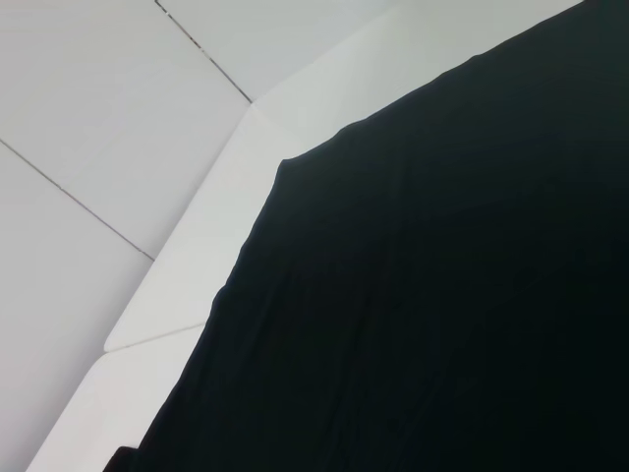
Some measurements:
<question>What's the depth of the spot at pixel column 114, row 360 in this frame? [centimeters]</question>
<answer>78.6 cm</answer>
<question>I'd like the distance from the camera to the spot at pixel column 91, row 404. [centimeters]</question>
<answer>73.6 cm</answer>
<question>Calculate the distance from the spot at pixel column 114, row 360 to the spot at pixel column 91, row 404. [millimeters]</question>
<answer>67 mm</answer>
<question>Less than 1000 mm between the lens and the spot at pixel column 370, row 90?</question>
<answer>yes</answer>
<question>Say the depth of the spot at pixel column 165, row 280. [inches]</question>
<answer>33.5 in</answer>
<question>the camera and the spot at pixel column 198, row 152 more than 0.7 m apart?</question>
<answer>yes</answer>
